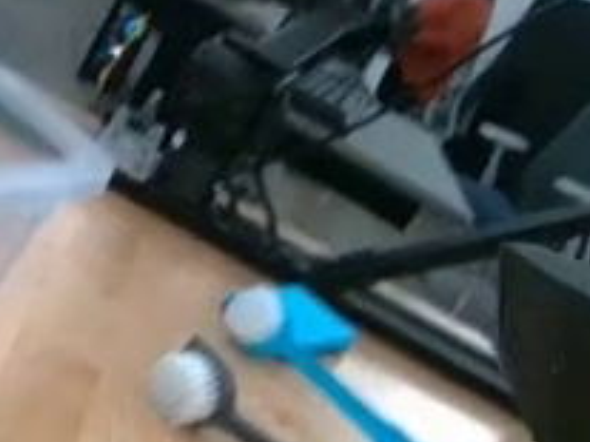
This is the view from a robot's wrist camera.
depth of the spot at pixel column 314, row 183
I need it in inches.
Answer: Roughly 48.4 inches.
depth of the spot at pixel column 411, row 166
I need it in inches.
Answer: Roughly 52.2 inches.
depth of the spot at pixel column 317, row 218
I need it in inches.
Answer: Roughly 44.9 inches.
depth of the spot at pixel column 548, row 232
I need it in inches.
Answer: Roughly 32.1 inches.
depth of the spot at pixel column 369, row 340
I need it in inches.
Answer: Roughly 31.1 inches.
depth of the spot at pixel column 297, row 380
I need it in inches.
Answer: Roughly 24.9 inches.
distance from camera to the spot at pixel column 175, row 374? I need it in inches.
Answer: It's roughly 19.2 inches from the lens.
